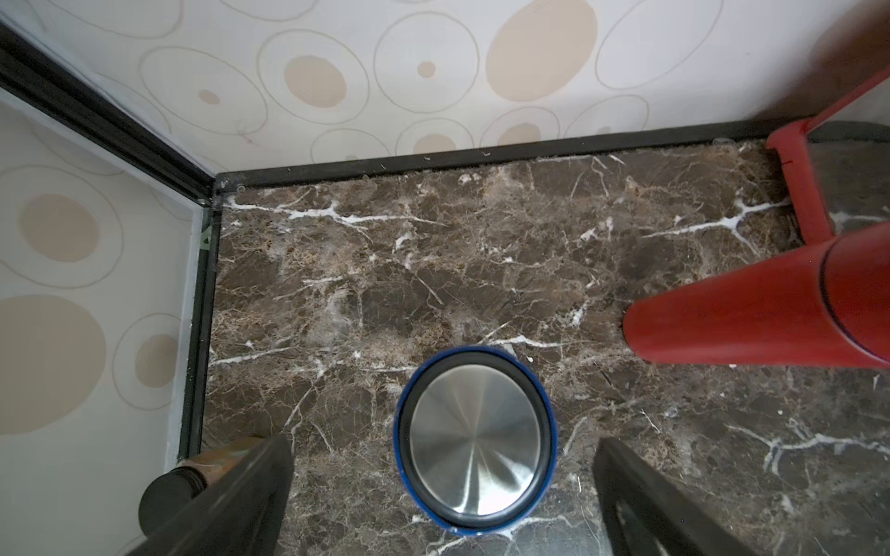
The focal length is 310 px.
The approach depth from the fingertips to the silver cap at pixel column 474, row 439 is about 1.8 cm.
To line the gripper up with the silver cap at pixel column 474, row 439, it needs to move 1.2 cm to the right.
